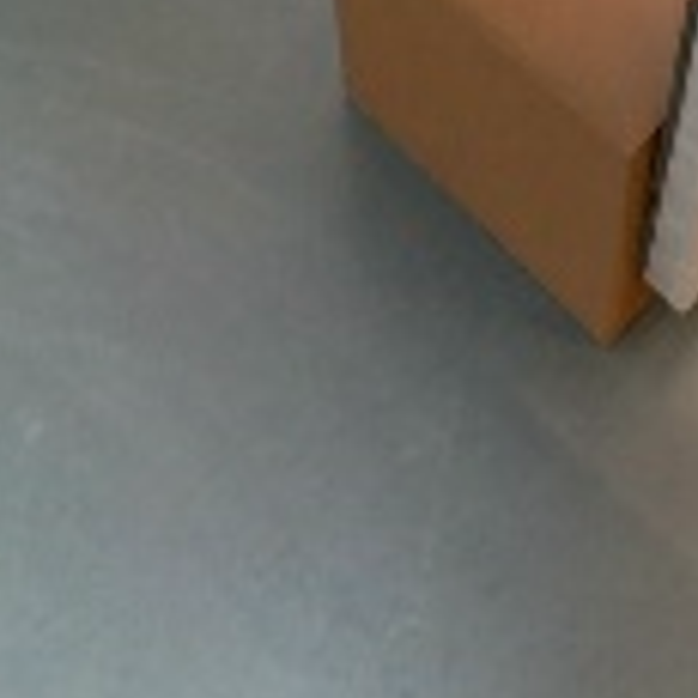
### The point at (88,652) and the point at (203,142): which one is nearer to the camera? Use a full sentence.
Between the point at (88,652) and the point at (203,142), the one more in the foreground is the point at (88,652).

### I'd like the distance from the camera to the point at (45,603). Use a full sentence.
The distance from the camera to the point at (45,603) is 12.7 cm.

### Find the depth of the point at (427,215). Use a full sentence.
From the lens, the point at (427,215) is about 15.2 cm away.

